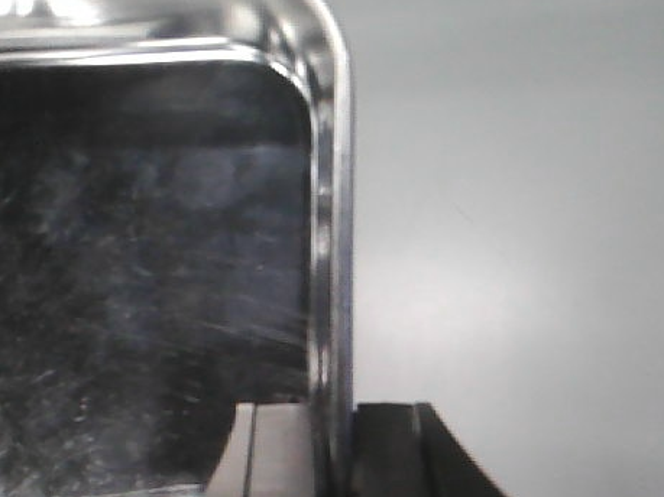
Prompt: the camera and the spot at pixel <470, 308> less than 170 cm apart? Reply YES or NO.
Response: YES.

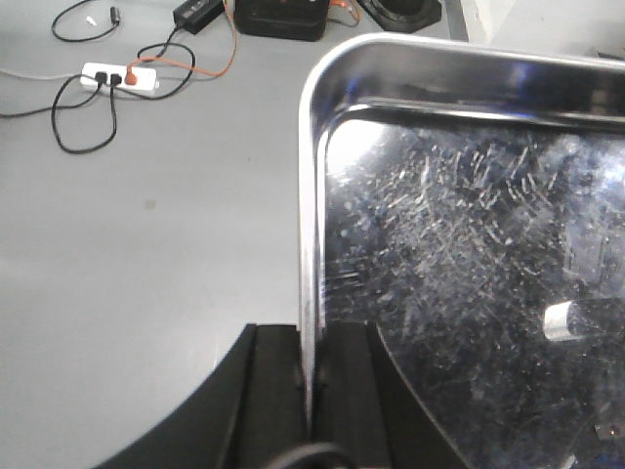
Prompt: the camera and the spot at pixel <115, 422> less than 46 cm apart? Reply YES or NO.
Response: NO.

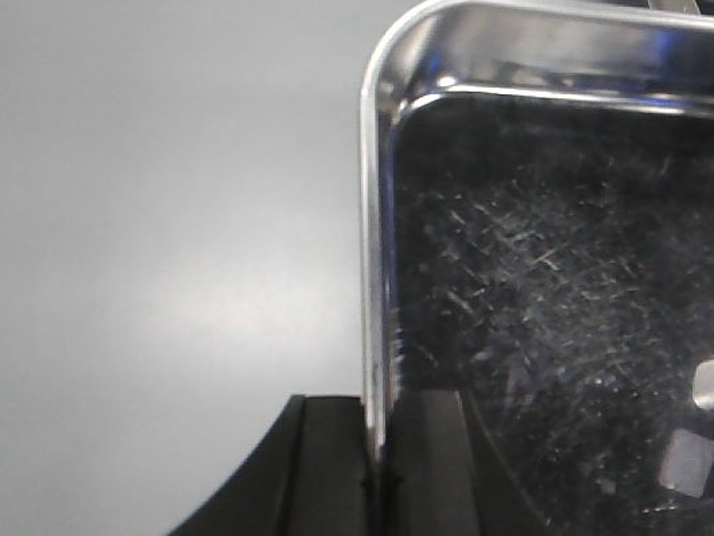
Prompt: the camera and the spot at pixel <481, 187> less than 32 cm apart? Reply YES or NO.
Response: YES.

